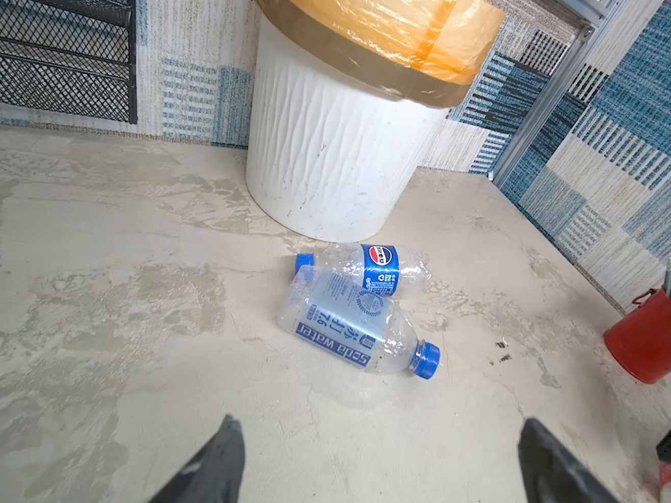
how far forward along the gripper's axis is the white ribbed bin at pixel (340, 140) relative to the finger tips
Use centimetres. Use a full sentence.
Only counting the approach direction, the white ribbed bin at pixel (340, 140) is forward of the fingertip plane by 30.5cm.
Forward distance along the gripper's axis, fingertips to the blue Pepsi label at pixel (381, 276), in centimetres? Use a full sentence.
To be level with the blue Pepsi label at pixel (381, 276), the gripper must still advance 26.2cm.
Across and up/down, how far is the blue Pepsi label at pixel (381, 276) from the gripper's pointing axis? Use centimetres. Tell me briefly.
Move the gripper 0.4cm right and 12.0cm down.
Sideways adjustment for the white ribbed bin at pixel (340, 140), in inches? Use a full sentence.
To line the gripper up with the white ribbed bin at pixel (340, 140), it needs to move 1.5in left.
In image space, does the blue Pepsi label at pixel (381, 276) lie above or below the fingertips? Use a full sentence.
In the picture, the blue Pepsi label at pixel (381, 276) is above the fingertips.
